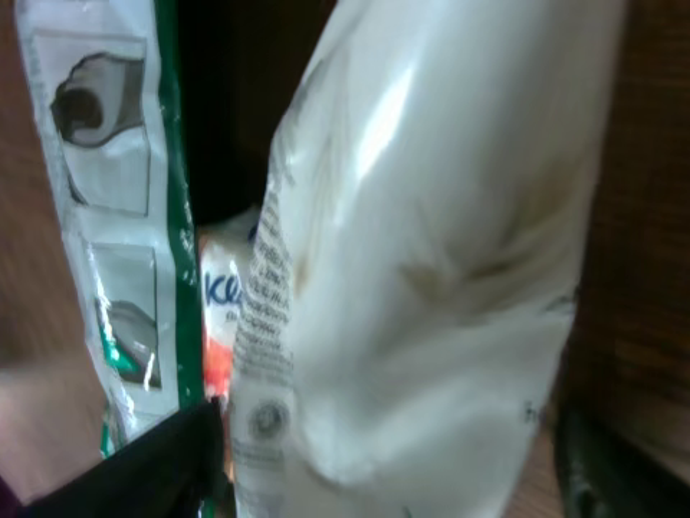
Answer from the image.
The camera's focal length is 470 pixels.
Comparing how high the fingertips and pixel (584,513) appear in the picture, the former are higher.
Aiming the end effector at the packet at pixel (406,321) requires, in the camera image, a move up.
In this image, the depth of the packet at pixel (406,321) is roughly 3 inches.
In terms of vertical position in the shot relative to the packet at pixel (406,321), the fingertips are further down.
